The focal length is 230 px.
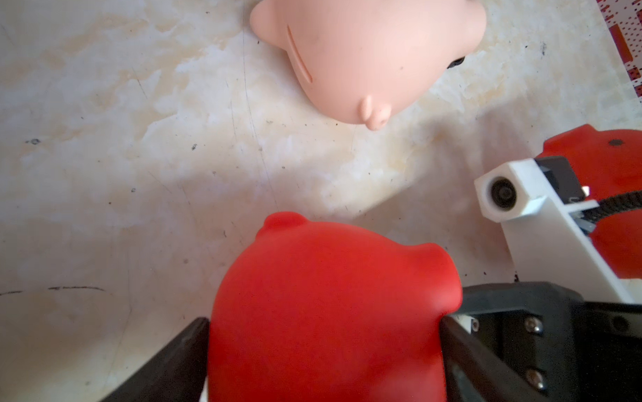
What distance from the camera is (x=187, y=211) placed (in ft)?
0.48

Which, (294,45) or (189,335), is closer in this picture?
(189,335)

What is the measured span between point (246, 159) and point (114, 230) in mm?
82

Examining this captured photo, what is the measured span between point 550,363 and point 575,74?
41.0cm

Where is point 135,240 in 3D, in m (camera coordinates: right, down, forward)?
(-0.107, 0.021, 0.136)

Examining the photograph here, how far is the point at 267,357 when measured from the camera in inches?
2.81

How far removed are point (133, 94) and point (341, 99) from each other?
12.7cm

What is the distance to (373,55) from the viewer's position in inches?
4.39

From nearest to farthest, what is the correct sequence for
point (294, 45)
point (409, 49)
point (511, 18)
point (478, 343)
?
point (478, 343)
point (409, 49)
point (294, 45)
point (511, 18)

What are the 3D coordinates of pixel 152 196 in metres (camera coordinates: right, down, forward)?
(-0.101, -0.002, 0.141)

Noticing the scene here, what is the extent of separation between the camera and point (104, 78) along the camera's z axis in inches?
5.50

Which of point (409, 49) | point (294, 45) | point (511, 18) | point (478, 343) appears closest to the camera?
point (478, 343)

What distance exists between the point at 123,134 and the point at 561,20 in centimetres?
54.0

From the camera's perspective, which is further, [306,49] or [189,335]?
[306,49]

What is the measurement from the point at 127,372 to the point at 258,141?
144 mm

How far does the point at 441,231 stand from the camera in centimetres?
21.1

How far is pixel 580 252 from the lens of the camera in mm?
124

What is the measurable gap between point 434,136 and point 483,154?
0.06 meters

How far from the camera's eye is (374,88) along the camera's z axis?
121 millimetres

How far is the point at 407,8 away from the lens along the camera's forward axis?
104 mm

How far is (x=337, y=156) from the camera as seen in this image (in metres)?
0.18

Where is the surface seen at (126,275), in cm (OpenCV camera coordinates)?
(-10.9, 3.9, 13.2)

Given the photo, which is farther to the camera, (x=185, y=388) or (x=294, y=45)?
(x=294, y=45)
